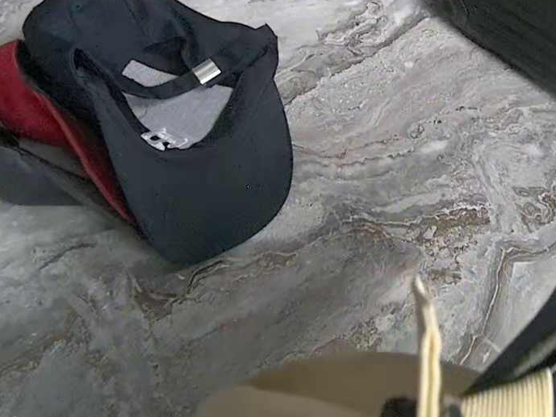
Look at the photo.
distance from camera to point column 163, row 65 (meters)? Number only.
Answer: 0.53
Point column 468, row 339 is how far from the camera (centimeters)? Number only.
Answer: 45
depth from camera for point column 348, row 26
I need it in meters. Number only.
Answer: 0.63
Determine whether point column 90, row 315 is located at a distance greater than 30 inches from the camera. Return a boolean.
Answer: false
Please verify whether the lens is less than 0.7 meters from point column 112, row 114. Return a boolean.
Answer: true
